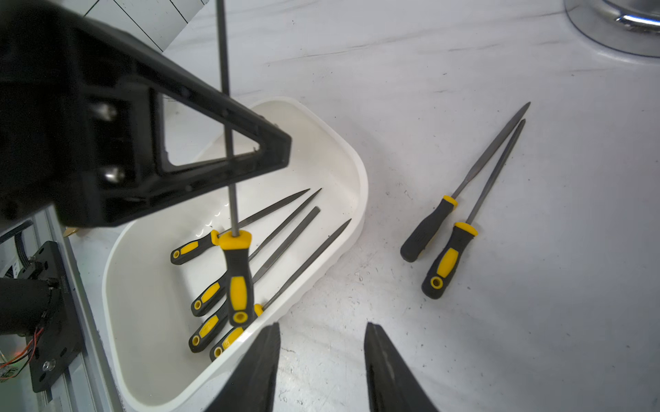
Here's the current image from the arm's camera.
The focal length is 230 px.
Question: From where the camera stands, is the spot at pixel (455, 158) or the spot at pixel (499, 259) closer?
Options: the spot at pixel (455, 158) | the spot at pixel (499, 259)
Answer: the spot at pixel (499, 259)

Question: From where the camera stands, is the spot at pixel (520, 116) or the spot at pixel (439, 321) closer?
Options: the spot at pixel (520, 116) | the spot at pixel (439, 321)
Answer: the spot at pixel (439, 321)

Question: Give me the direct distance from the spot at pixel (499, 259) to the spot at pixel (439, 321).
Options: 3.0 centimetres | 14.6 centimetres | 32.1 centimetres | 6.7 centimetres
Answer: 6.7 centimetres

Question: Guess how far the spot at pixel (337, 347) is from the lens.
Options: 8.6 centimetres | 19.8 centimetres | 13.0 centimetres | 30.1 centimetres
Answer: 19.8 centimetres

Question: Say the depth of the spot at pixel (428, 359).
Options: 8.5 centimetres | 17.5 centimetres
Answer: 17.5 centimetres

Question: How far is the spot at pixel (421, 327) from me, looking through this camera?
Options: 18.4 centimetres | 29.5 centimetres
Answer: 18.4 centimetres

